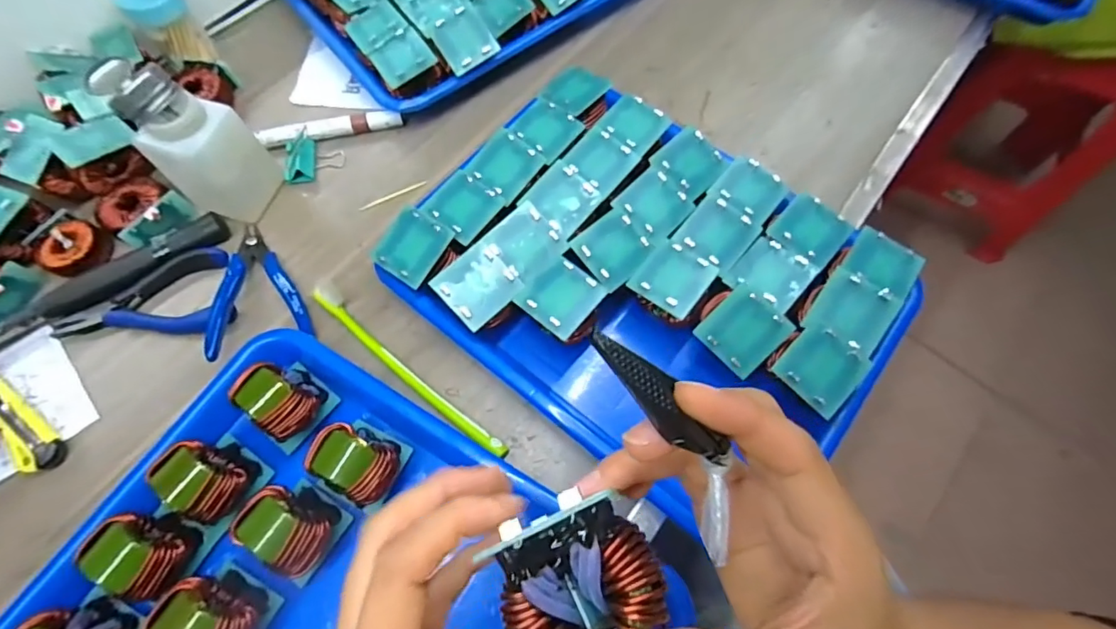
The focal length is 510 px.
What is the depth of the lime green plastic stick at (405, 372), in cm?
35.7
